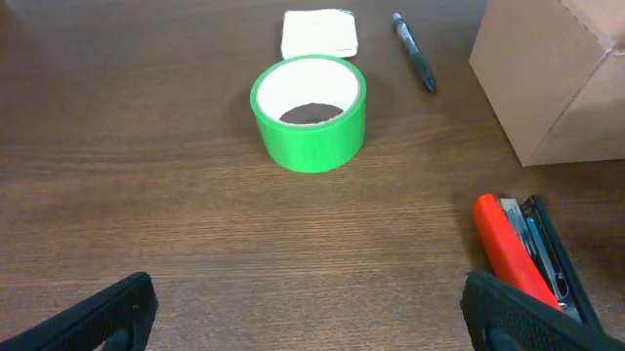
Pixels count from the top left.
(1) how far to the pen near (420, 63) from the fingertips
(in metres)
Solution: 0.282
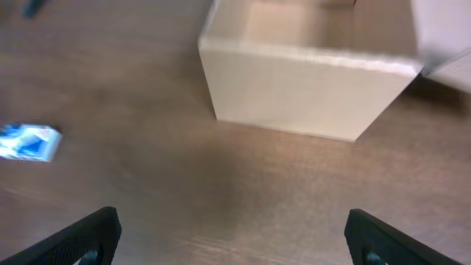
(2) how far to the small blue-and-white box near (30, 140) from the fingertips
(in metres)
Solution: 0.245
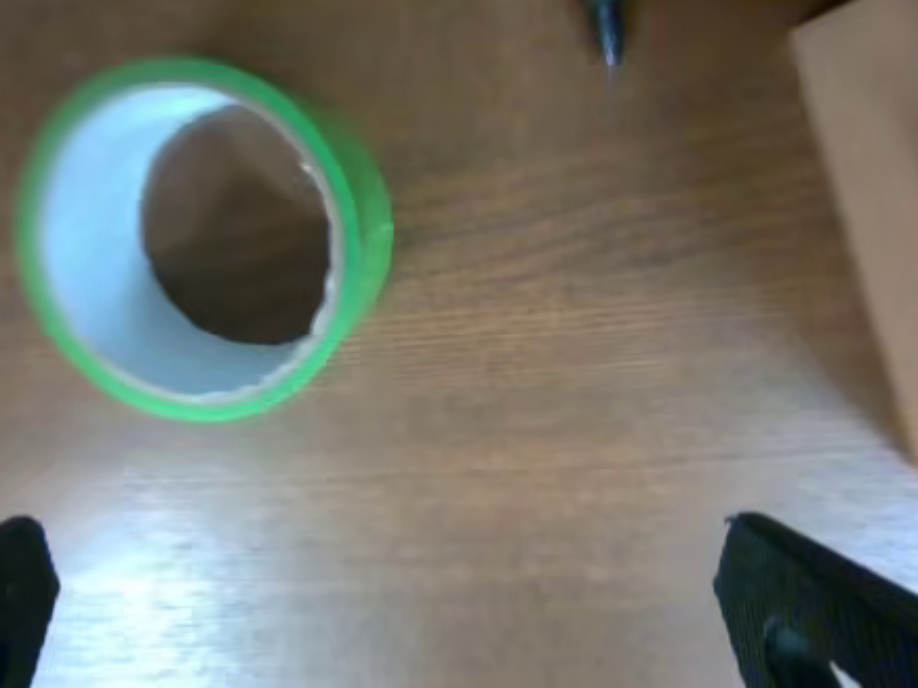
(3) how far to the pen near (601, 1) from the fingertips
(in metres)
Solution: 0.156
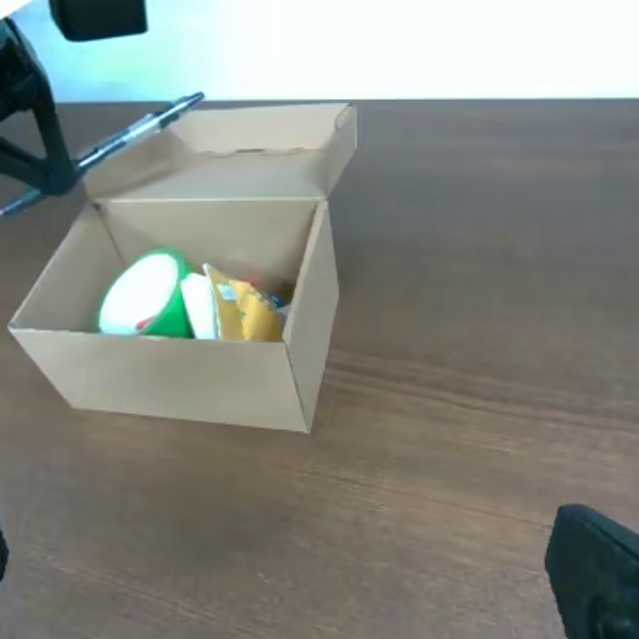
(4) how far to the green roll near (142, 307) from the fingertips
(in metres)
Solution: 0.331
